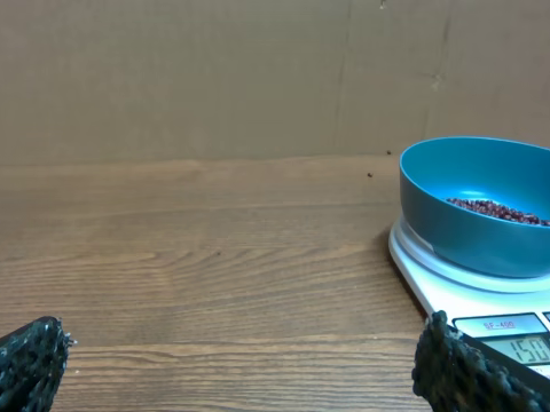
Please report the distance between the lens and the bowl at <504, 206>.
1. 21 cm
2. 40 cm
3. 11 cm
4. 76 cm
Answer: 2
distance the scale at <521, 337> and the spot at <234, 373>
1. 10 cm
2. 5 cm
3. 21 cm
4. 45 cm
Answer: 3
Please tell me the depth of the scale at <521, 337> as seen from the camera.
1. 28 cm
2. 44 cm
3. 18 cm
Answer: 1
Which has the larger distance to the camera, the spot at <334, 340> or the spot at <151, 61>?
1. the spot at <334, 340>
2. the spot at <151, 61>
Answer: 2
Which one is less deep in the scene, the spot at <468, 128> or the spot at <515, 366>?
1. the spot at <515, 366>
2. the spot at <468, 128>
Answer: 1
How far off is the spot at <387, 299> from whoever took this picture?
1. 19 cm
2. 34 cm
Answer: 2
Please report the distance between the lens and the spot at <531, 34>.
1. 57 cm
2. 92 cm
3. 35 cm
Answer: 1
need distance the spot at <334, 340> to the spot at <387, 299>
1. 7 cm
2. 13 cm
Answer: 1
